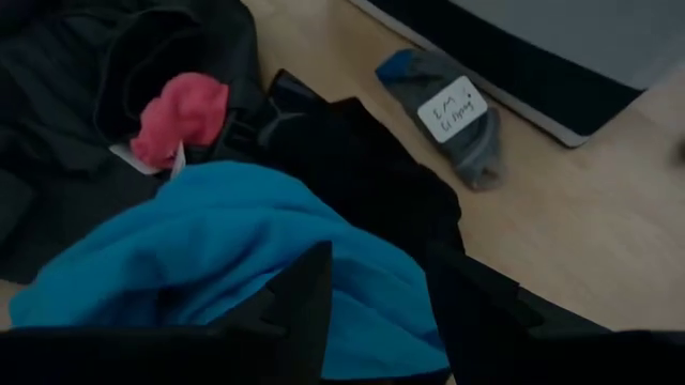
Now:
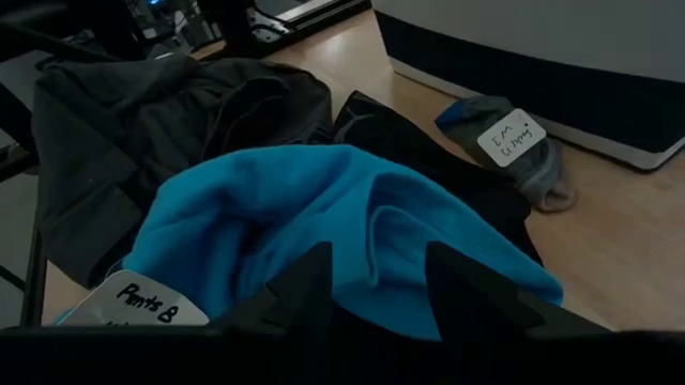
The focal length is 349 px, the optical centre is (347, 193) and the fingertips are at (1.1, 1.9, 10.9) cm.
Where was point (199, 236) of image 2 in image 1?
[110, 322]
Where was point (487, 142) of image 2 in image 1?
[428, 114]
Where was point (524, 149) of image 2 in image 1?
[464, 124]
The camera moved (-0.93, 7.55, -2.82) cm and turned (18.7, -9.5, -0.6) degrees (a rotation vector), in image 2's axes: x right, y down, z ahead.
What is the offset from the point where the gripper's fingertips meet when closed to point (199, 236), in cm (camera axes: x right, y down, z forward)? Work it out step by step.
In image 1: (110, 322)
Lens distortion: small
Without the rotation = (110, 322) rotated by (-18.7, 9.5, 0.6) degrees = (150, 449)
Shift in y = 449 - 236 = 213 px
Pixels from centre = 449 - 193 = 256 px
Depth = (focal length × move down - pixels from centre × move ahead) / shift = (349 × 7.55 - 256 × (-2.82)) / 213 = (2634.95 - (-721.92)) / 213 = 3356.87 / 213 = 15.8 cm
Right of the camera = (x - centre x) × depth / focal length = (199 - 347) × 15.8 / 349 = -6.7 cm
Down from the camera = (y - centre y) × depth / focal length = (236 - 193) × 15.8 / 349 = 1.9 cm
From the fingertips = (right, down, depth) - fingertips = (-6.7, 1.9, 15.8) - (1.1, 1.9, 10.9) = (-7.8, 0.0, 4.9) cm
Between the fingers? no
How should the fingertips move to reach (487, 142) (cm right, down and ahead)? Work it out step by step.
In image 1: (428, 114)
Lens distortion: small
Without the rotation = (428, 114) rotated by (-18.7, 9.5, 0.6) degrees = (490, 230)
Shift in y = 230 - 142 = 88 px
Pixels from centre = 230 - 193 = 37 px
Depth = (focal length × move down - pixels from centre × move ahead) / shift = (349 × 7.55 - 37 × (-2.82)) / 88 = (2634.95 - (-104.34)) / 88 = 2739.29 / 88 = 31.1 cm
Right of the camera = (x - centre x) × depth / focal length = (487 - 347) × 31.1 / 349 = 12.5 cm
Down from the camera = (y - centre y) × depth / focal length = (142 - 193) × 31.1 / 349 = -4.5 cm
From the fingertips = (right, down, depth) - fingertips = (12.5, -4.5, 31.1) - (1.1, 1.9, 10.9) = (11.4, -6.4, 20.2) cm
Between the fingers? no
